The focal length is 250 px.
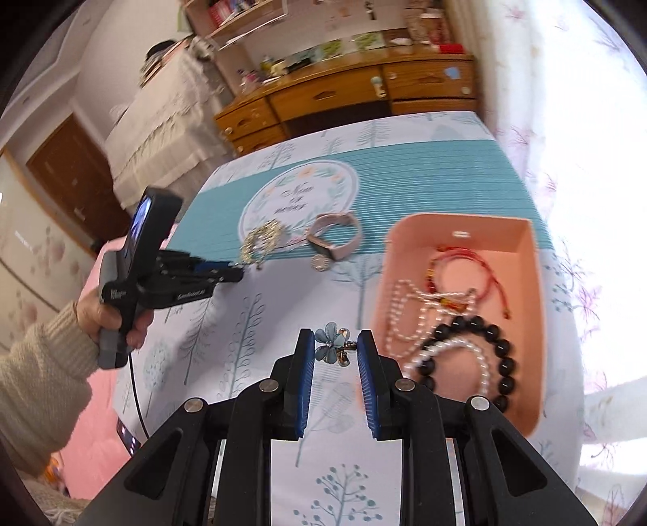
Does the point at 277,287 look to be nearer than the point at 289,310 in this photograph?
No

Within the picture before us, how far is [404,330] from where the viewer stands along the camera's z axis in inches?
8.05

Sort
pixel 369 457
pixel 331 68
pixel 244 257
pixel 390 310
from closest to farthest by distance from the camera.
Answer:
pixel 369 457 < pixel 390 310 < pixel 244 257 < pixel 331 68

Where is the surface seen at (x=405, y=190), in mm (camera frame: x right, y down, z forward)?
(94, -115, 300)

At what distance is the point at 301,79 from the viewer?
0.748 m

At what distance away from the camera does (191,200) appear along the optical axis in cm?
139.7

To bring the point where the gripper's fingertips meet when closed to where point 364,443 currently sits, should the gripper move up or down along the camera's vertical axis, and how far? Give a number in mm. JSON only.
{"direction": "down", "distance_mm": 97}

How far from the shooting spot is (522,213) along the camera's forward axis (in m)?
0.222

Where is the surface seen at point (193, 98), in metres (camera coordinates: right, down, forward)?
(-0.766, -0.977, 0.916)

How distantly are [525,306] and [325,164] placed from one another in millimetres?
369

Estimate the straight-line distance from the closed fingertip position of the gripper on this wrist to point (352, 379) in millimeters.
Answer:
90

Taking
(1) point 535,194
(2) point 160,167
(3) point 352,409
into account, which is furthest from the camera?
(2) point 160,167

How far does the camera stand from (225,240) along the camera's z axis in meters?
0.381

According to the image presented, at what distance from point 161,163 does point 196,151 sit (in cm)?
36.3

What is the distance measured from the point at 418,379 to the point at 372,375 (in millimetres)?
110

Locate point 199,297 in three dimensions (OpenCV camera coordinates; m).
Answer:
(-0.135, 0.019, 0.223)

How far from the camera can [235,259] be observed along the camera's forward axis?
0.344 meters

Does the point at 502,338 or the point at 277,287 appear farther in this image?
the point at 277,287

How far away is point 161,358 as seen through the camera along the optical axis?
29.7 cm

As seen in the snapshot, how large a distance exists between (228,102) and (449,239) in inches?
58.14

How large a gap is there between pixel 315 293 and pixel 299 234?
0.316 ft

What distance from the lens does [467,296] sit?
20.1 cm

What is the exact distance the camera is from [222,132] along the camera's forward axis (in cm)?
103.9

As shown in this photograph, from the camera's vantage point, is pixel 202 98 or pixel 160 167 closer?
pixel 202 98

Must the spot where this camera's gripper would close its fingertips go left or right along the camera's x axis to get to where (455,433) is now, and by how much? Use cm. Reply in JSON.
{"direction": "right", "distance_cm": 4.0}

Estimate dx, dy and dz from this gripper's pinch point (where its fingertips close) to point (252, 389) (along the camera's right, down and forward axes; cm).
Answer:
(-2.9, 0.2, -5.3)

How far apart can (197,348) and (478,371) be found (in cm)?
31.9
